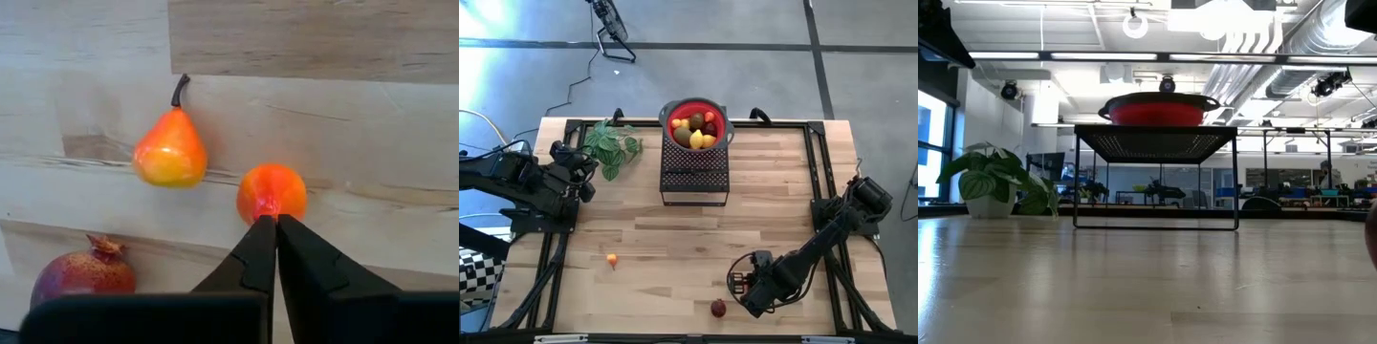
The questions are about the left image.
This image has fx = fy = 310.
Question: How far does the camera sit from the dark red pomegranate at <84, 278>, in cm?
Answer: 15.7 centimetres

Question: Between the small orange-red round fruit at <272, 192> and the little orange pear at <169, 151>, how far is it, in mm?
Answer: 45 millimetres

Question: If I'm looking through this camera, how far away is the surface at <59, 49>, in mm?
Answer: 150 millimetres

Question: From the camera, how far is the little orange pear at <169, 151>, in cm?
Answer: 12.7 centimetres

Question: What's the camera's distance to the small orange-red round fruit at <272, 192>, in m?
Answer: 0.127 metres

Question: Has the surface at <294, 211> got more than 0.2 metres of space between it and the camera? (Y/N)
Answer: N

